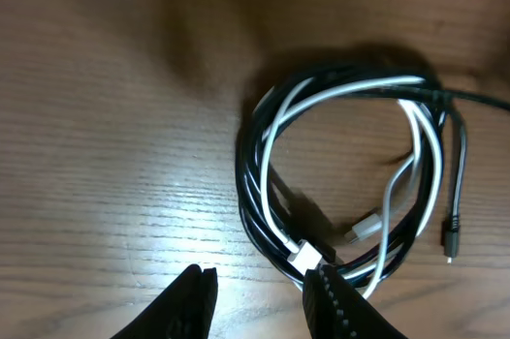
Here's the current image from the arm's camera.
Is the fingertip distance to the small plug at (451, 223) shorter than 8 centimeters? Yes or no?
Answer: no
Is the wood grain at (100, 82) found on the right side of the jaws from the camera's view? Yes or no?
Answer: no
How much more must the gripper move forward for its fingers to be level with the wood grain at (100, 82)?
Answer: About 7.0 centimeters.
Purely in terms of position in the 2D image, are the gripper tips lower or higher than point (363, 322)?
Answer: Higher.
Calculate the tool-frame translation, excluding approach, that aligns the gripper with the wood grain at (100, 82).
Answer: Left 7.0 centimeters, up 4.7 centimeters.
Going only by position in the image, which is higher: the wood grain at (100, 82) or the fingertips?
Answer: The wood grain at (100, 82).
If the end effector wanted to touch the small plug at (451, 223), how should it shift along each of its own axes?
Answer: Right 12.3 centimeters, down 4.6 centimeters, forward 9.6 centimeters.
